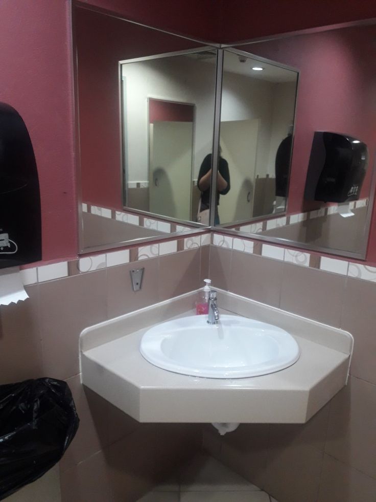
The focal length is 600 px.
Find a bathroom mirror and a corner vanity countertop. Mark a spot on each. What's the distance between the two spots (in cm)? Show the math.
Bathroom mirror: pixel (138, 129), depth ~ 245.8 cm
Corner vanity countertop: pixel (209, 394), depth ~ 209.0 cm
Offset in the image plane ~ 104.0 cm
Depth offset = 245.8 - 209.0 = 36.8 cm
Distance = sqrt(offset in the image plane**2 + depth offset**2) = sqrt(104.0**2 + 36.8**2) = 110.3 cm
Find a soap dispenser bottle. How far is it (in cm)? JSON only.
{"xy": [203, 299], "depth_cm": 266.7}
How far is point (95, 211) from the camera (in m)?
2.294
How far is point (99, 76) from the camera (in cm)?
223.2
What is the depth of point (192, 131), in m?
2.674
